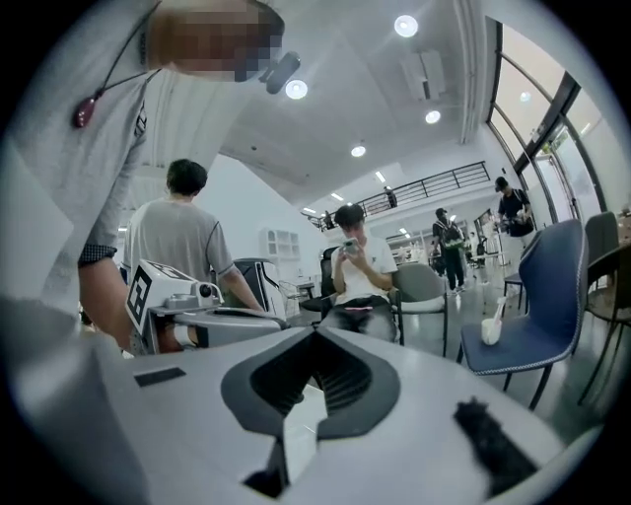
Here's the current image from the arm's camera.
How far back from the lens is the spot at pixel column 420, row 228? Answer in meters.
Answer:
5.051 meters.
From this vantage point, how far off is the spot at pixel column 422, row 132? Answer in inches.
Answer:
Roughly 153.0 inches.
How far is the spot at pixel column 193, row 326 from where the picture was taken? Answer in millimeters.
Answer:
Depth: 105 millimeters.
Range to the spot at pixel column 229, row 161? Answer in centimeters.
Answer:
Depth: 267.5 centimeters.
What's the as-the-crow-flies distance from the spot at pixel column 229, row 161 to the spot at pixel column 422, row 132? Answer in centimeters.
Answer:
It's about 637.0 centimeters.
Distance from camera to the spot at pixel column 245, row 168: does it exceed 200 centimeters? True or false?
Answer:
True
